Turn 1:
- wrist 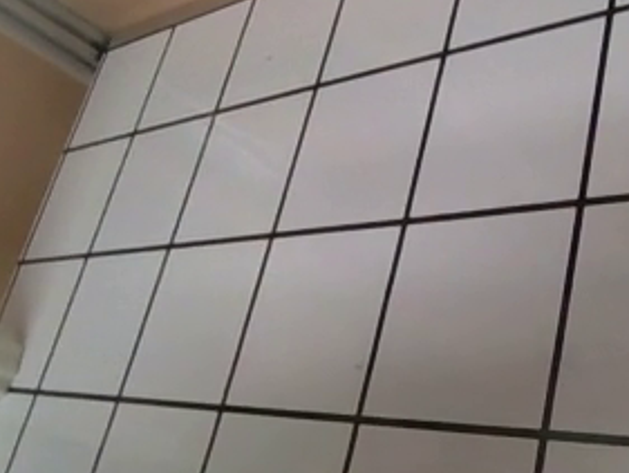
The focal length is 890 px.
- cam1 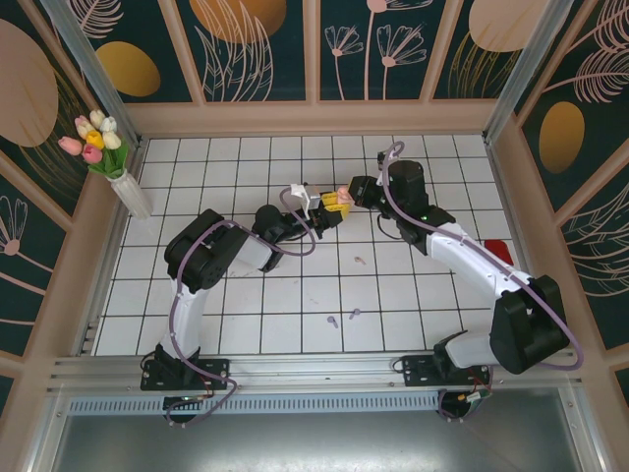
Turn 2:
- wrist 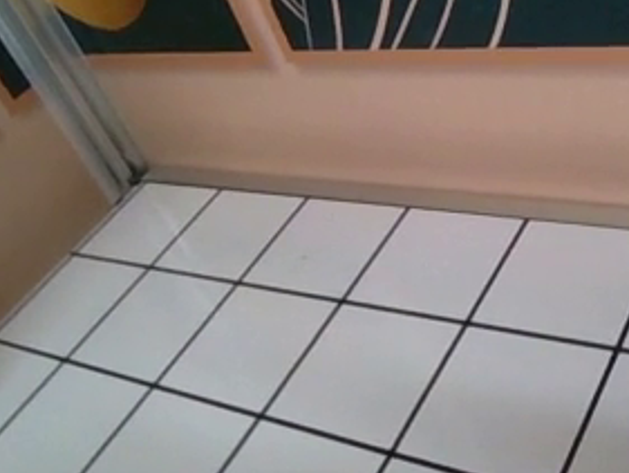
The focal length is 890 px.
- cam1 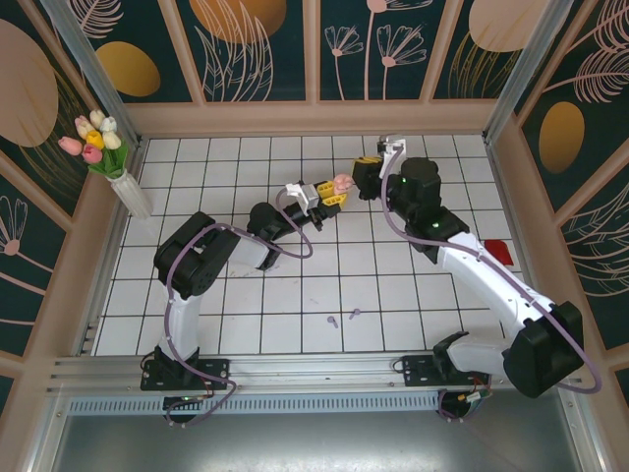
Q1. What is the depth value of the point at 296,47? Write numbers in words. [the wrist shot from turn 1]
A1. Fifty-eight centimetres.

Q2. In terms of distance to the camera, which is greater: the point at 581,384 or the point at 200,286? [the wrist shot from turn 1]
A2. The point at 200,286.

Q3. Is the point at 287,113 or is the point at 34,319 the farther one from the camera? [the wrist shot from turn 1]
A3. The point at 34,319.

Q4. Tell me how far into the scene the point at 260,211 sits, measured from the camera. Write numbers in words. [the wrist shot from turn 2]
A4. Seventy-five centimetres.

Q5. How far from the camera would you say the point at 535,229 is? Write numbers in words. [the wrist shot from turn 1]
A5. Thirty-eight centimetres.

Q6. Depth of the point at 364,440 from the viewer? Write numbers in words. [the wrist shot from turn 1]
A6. Forty centimetres.

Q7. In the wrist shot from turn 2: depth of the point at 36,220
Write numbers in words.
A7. Eighty-five centimetres.

